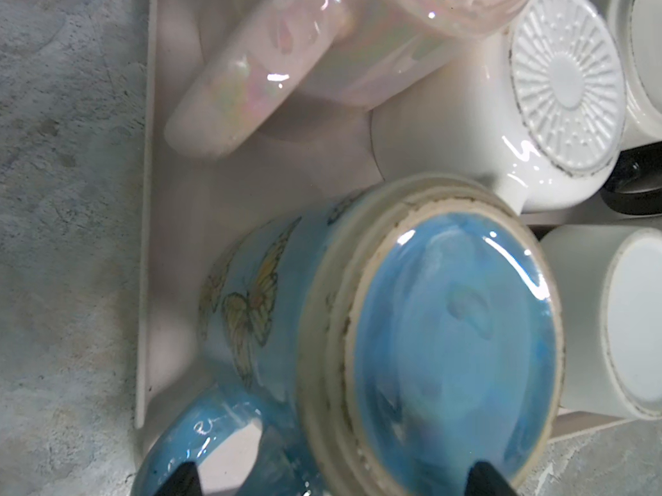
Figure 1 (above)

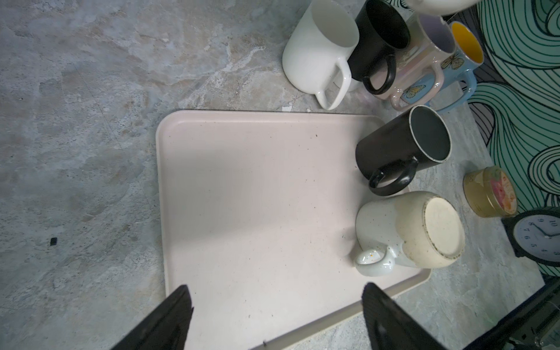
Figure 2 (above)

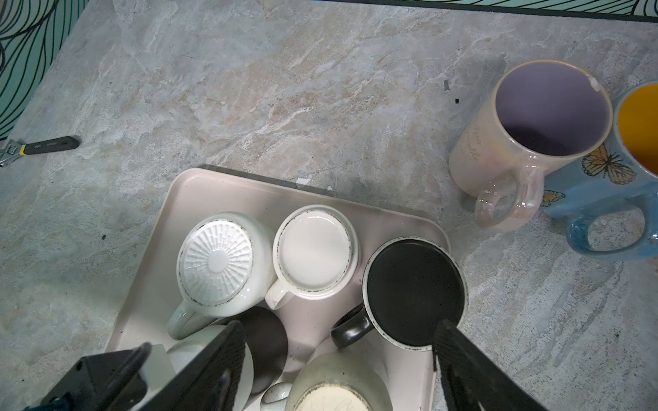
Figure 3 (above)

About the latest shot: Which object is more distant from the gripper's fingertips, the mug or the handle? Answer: mug
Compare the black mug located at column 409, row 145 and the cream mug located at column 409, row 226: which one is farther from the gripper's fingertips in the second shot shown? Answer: black mug
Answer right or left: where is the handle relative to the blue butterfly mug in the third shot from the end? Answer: left
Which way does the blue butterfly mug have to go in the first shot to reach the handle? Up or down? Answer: up
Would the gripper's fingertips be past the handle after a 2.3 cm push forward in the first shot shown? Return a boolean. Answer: false
